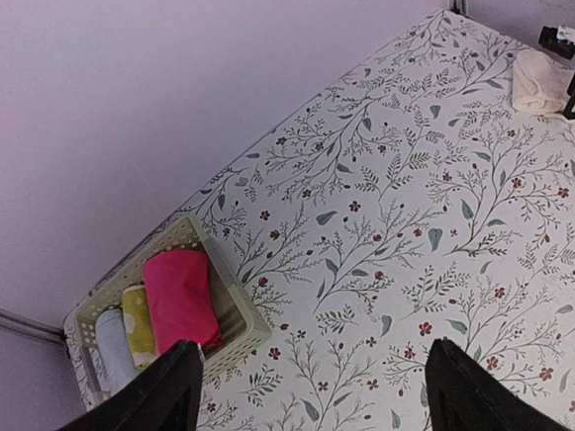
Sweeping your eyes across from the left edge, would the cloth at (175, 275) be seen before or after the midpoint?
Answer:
before
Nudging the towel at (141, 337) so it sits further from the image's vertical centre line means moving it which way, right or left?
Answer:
left
